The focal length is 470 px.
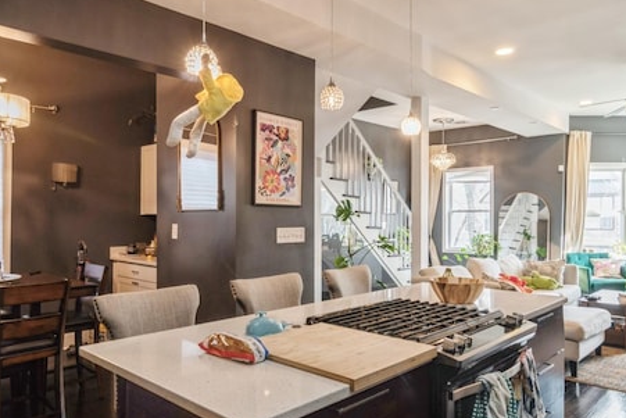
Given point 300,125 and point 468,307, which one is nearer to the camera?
point 468,307

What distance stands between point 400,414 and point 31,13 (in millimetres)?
2496

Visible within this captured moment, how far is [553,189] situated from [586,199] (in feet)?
1.66

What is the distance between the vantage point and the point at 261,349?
1.41 meters

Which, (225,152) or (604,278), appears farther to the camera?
(604,278)

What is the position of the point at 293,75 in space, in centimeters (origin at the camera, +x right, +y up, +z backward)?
(-16, 107, -383)

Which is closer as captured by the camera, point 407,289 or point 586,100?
point 407,289

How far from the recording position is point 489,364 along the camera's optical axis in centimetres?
171

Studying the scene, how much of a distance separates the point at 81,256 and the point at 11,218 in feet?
2.65

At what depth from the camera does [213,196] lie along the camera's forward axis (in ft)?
11.8

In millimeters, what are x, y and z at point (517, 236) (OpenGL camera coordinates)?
(3553, -491, -8357)

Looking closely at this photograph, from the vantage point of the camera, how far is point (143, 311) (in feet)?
6.37

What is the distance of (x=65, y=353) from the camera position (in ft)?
14.2

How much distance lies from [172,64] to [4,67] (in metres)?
2.39

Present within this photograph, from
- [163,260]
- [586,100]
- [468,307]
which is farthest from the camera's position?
[586,100]

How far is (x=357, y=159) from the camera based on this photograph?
6945mm

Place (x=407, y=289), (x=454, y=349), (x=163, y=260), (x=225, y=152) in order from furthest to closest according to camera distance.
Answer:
1. (x=163, y=260)
2. (x=225, y=152)
3. (x=407, y=289)
4. (x=454, y=349)

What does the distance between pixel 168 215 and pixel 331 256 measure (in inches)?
92.0

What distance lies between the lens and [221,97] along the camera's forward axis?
5.35 feet

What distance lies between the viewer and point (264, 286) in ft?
8.43

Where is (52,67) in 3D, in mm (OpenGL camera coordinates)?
(-2542, 1376, -4558)

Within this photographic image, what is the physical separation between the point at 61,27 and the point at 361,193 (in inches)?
191

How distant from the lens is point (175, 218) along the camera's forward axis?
13.3ft
